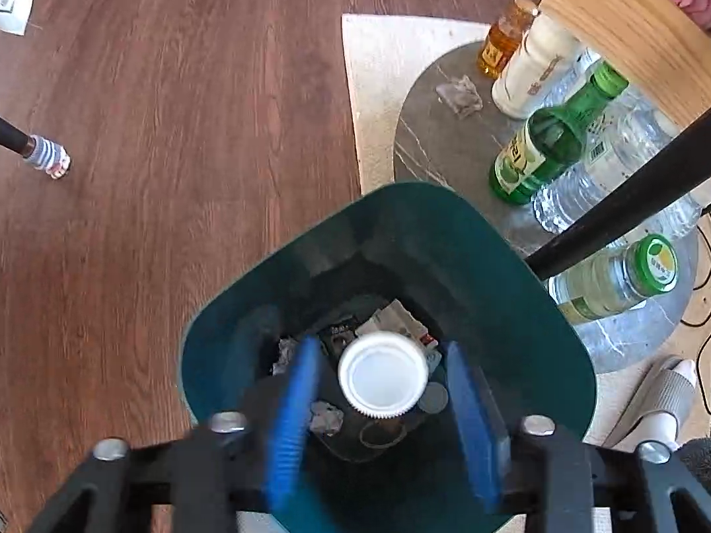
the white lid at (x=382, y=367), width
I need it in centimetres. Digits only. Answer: 2.7
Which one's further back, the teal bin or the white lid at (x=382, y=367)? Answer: teal bin
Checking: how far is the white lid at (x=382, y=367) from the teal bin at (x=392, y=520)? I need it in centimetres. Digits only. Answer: 24.4
